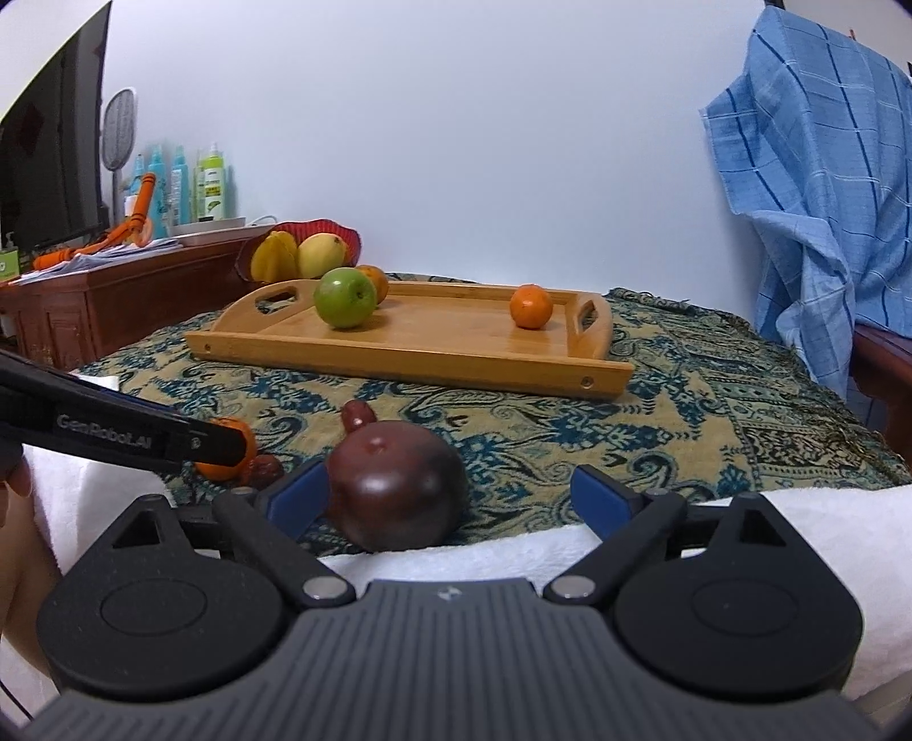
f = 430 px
> If the green apple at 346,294 were exchanged with the tangerine at 530,304, would the green apple have to travel leftward in the camera's view?
no
> Which of the tangerine at 530,304 or the green apple does not have the other one to its left, from the camera's view?
the green apple
> If a depth cutoff kept only the closer of the tangerine at 530,304 and the dark red round fruit at 397,482, would the tangerine at 530,304 be kept?
no
